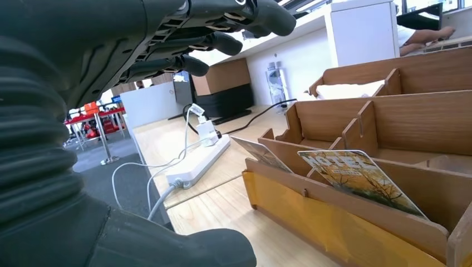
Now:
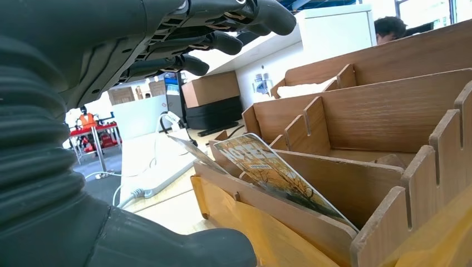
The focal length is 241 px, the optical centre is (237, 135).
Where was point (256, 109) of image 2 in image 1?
[298, 108]
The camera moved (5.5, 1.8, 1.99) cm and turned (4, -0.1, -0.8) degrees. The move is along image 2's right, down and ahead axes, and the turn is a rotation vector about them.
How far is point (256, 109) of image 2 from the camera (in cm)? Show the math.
In image 1: (298, 108)
Lens distortion: small
With the camera's turn undone = (298, 108) rotated by (-4, 0.1, 0.8) degrees = (298, 126)
Parallax in x = 298 - 256 = 42 px
Pixels from centre = 298 - 237 = 61 px
Depth = (focal length * move right - pixels from centre * move ahead) / parallax = (241 * 5.5 - 61 * 1.99) / 42 = (1325.5 - 121.39) / 42 = 1204.11 / 42 = 28.7 cm
